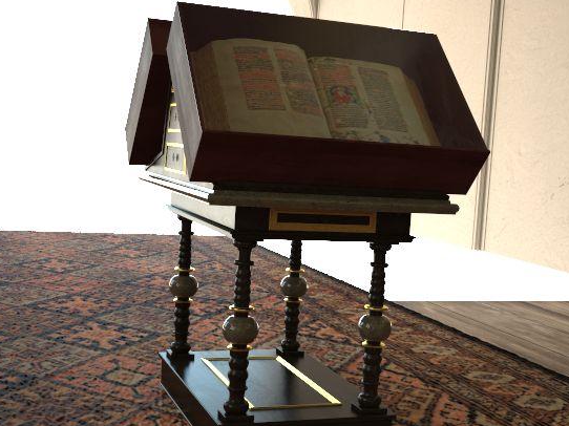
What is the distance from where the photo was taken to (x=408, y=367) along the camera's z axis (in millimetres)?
5869

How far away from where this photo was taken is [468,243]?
13.8 m

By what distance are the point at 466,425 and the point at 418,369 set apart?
45.7 inches

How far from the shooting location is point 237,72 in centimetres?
384

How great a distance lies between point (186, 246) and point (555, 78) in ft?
27.0

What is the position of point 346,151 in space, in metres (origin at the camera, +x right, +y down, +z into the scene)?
(0.25, -0.25, 3.75)

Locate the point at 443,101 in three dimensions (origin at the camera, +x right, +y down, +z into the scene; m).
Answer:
(0.70, -0.50, 4.09)

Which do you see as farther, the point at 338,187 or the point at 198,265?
the point at 198,265

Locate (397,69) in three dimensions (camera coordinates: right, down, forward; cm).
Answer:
(51, -64, 416)

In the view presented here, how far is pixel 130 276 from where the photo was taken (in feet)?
29.9

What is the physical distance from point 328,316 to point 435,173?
3718 millimetres

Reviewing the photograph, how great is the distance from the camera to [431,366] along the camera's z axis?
19.5ft

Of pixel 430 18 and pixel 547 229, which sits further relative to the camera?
pixel 430 18

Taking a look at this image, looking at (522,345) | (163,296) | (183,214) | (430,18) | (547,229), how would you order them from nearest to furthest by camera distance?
(183,214), (522,345), (163,296), (547,229), (430,18)

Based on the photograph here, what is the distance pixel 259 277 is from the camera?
9.46m

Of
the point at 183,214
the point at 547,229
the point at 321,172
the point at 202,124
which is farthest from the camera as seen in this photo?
the point at 547,229

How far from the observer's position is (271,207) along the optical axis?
12.4 ft

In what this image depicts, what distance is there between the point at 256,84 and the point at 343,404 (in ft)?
5.12

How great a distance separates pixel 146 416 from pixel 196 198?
1309mm

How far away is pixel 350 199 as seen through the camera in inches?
153

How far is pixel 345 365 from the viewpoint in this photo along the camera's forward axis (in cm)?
586

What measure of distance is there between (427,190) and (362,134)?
45cm
